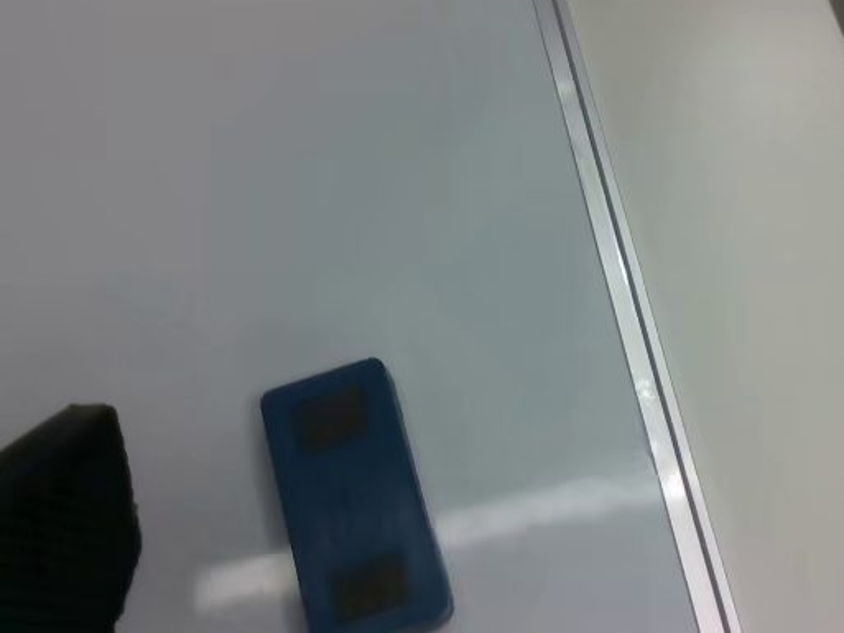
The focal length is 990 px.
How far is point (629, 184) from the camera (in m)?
0.493
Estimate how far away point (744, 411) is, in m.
0.442
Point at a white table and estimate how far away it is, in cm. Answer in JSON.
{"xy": [739, 140], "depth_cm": 50.2}
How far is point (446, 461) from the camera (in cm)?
43.6
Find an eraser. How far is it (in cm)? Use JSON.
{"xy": [352, 492], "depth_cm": 40.7}
